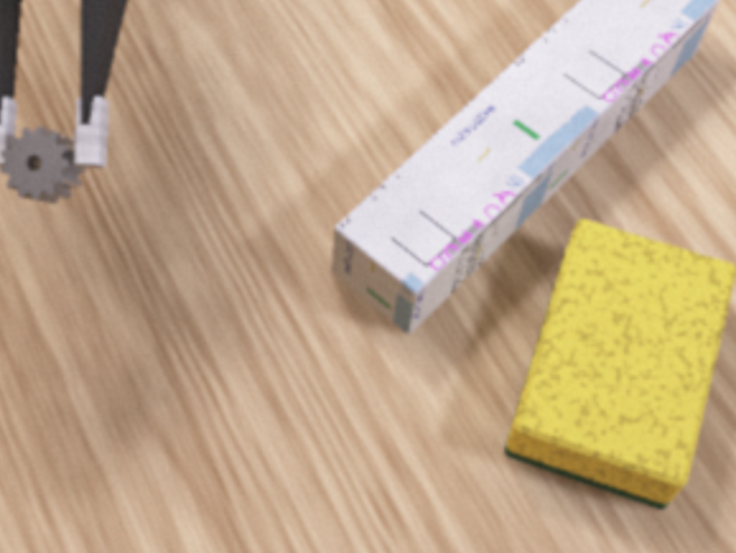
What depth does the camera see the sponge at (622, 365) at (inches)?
20.7 inches.
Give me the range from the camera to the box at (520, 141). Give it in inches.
22.2 inches.
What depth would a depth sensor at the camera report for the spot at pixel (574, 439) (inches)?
20.1 inches.
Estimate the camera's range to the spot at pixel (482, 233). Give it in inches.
21.5 inches.
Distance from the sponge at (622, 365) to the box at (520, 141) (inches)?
4.1 inches.
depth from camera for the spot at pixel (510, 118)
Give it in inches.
22.4 inches.
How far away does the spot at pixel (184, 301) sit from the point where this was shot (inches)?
22.1 inches.
